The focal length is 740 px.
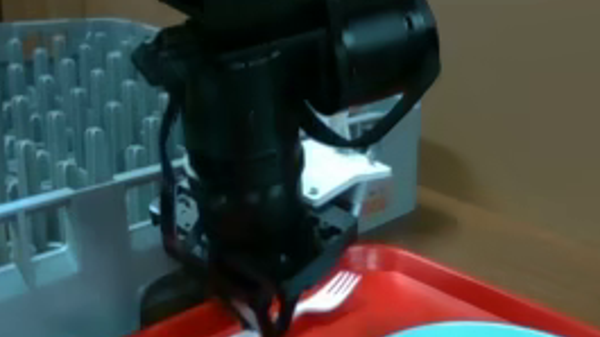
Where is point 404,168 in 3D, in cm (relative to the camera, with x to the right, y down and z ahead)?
(9.3, 0.1, 64.9)

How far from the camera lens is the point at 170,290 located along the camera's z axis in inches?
18.72

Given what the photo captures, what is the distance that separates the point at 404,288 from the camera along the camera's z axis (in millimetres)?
532

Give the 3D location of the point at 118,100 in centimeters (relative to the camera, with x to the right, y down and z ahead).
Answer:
(-19.2, -7.1, 82.1)

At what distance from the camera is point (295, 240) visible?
37.9cm

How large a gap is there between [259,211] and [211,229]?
33 millimetres

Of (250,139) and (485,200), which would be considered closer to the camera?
(250,139)

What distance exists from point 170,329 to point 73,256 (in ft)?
0.234

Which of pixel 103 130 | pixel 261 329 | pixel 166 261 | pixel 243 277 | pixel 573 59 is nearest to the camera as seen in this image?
pixel 243 277

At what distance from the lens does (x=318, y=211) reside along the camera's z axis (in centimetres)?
40.4

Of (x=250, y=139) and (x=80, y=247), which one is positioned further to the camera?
(x=80, y=247)

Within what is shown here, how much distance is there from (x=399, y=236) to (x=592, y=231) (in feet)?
0.571

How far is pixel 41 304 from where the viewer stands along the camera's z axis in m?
0.415

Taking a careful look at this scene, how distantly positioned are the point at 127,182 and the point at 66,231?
0.045 meters

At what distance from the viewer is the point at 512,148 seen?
26.21 inches

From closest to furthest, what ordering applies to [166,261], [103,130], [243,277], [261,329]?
1. [243,277]
2. [261,329]
3. [166,261]
4. [103,130]

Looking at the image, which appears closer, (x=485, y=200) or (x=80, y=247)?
(x=80, y=247)

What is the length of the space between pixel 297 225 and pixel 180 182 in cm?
8.1

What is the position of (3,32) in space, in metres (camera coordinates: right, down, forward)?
(-0.313, -0.142, 0.831)

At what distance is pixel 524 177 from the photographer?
2.178 feet

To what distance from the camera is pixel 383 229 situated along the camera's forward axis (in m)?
0.635

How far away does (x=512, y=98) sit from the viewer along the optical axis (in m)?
0.656

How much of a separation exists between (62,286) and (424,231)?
0.322 m
